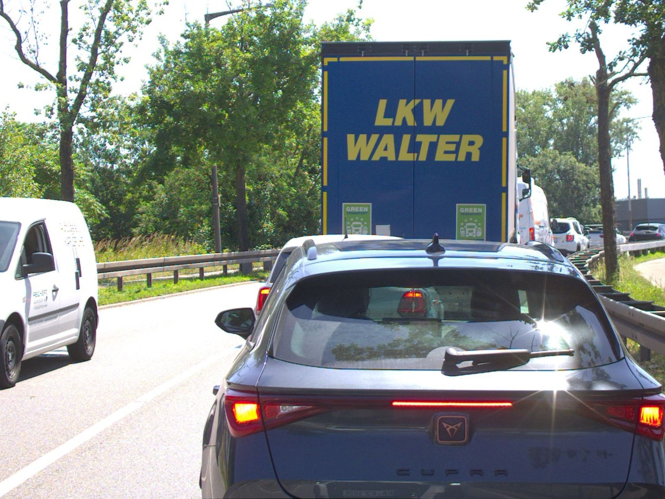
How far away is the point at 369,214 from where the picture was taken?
19483mm

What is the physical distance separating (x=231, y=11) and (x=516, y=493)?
146ft

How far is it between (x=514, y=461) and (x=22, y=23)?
80.0 feet

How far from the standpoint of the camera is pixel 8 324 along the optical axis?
13.2 meters

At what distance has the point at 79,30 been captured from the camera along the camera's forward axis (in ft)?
95.3

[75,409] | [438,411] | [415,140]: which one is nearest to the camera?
[438,411]

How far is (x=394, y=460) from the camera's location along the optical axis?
176 inches

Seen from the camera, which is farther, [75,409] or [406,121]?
[406,121]

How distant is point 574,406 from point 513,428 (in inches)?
11.1

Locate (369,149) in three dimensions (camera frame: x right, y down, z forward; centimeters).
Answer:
(51, -135, 1945)

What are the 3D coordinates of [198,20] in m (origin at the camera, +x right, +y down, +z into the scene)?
(-3.80, -6.45, 40.36)

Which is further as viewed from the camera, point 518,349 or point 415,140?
point 415,140

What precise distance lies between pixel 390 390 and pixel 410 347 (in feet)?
0.72

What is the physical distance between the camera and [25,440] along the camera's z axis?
10160 millimetres

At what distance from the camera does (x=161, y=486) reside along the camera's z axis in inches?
329

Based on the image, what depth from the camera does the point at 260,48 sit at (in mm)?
41267

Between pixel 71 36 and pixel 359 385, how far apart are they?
25.4m

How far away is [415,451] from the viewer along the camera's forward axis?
14.8ft

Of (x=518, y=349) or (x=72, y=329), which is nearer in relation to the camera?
(x=518, y=349)

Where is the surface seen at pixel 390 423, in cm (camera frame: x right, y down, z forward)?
(18, 54, 447)

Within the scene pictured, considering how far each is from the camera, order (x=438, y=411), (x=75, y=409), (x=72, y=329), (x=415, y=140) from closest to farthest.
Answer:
(x=438, y=411), (x=75, y=409), (x=72, y=329), (x=415, y=140)

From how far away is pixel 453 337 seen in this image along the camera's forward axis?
4780 mm

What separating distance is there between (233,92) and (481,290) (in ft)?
112
